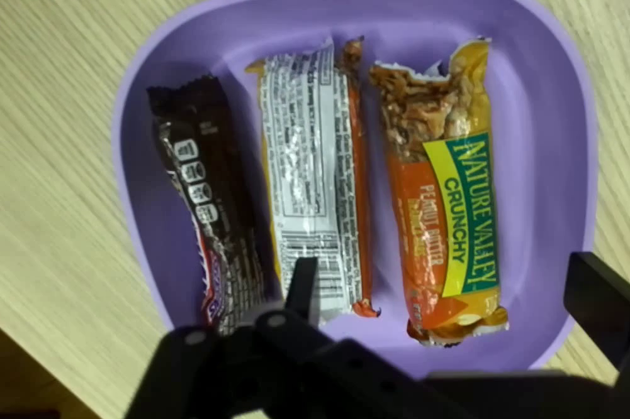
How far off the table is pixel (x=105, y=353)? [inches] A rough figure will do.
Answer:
0 inches
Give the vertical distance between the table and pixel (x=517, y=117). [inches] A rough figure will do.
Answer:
0 inches
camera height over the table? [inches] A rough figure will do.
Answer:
8 inches
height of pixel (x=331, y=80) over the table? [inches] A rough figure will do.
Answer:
1 inch
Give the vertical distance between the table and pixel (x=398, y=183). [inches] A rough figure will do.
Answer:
1 inch
